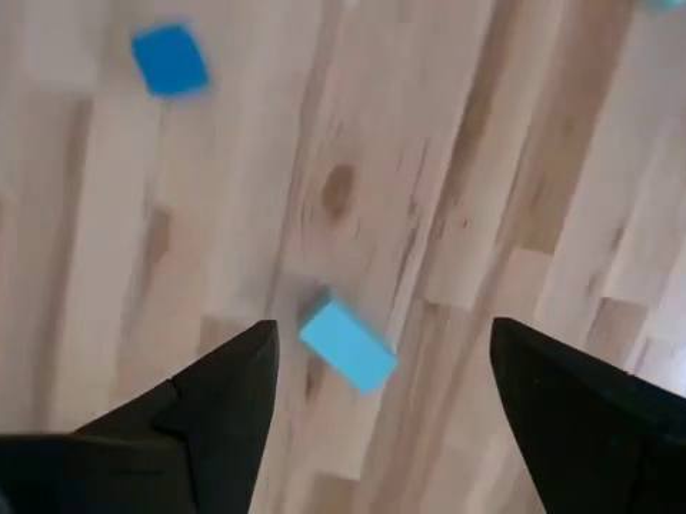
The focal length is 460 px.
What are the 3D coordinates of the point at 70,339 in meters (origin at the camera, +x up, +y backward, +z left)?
(-0.055, -0.310, 0.183)

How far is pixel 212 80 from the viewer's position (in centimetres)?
28.2

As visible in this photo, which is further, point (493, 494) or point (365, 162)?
point (493, 494)

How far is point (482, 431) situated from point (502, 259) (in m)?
0.131

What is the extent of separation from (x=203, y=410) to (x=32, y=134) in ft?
0.963

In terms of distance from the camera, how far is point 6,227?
0.293 m

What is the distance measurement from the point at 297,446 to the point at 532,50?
0.310 meters

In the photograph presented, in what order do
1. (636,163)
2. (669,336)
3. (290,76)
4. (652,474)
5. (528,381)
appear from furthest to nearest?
(669,336)
(636,163)
(290,76)
(528,381)
(652,474)

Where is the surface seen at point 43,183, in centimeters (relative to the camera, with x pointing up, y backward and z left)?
(4.6, -28.9, 18.7)

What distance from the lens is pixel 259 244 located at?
0.997 feet

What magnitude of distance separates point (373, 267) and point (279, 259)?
0.063 m

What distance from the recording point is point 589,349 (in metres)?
0.331

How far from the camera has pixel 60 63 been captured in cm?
27.5

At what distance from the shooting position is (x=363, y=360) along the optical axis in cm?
29.1

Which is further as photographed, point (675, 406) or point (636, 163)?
point (636, 163)

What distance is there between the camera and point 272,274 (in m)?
0.308

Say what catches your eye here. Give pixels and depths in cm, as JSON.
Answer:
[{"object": "teal block", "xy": [348, 344], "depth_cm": 28.8}]

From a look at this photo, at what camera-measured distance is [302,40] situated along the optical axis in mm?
280
